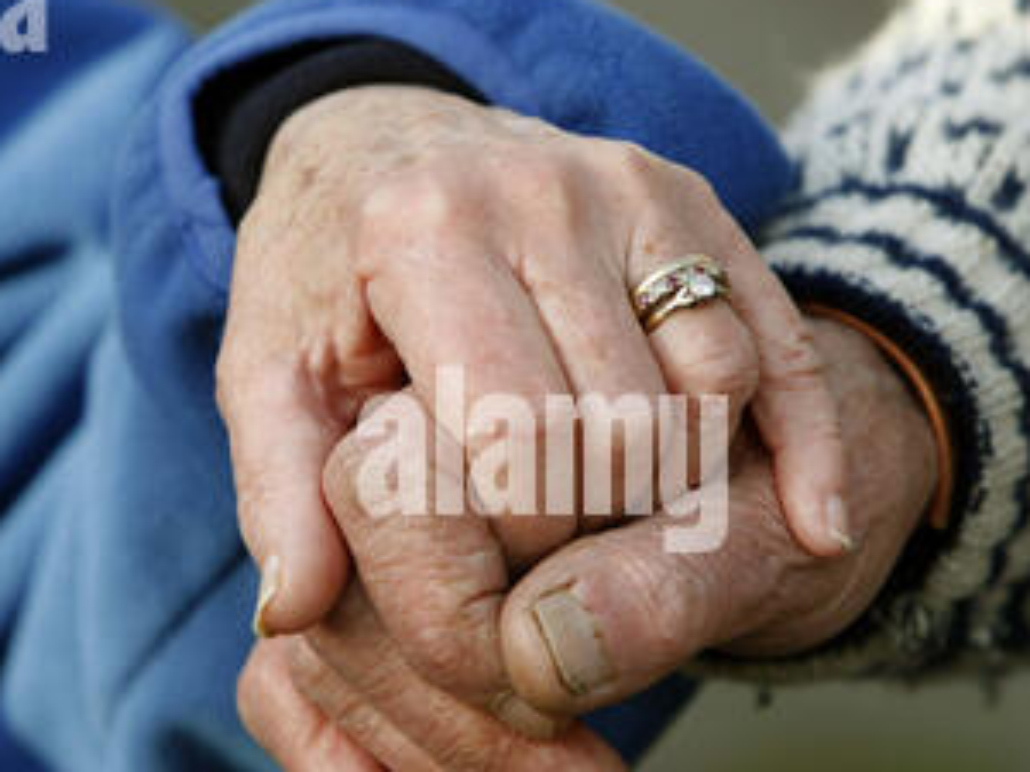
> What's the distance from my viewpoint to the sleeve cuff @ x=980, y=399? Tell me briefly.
Around 49.8 centimetres.
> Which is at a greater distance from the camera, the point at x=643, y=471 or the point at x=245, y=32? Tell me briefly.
Farther: the point at x=245, y=32
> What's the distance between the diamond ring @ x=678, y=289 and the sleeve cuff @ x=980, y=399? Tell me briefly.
Roughly 8.7 centimetres in a straight line.
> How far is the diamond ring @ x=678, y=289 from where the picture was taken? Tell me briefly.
Close to 44.2 centimetres.
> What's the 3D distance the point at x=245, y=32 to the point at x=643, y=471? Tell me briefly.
roughly 14.2 centimetres
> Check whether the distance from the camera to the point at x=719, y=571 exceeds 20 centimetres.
Yes.
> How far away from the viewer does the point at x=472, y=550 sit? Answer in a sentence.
It's 43.2 centimetres away.
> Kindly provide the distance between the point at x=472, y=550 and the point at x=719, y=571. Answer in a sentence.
That's roughly 4.5 centimetres.
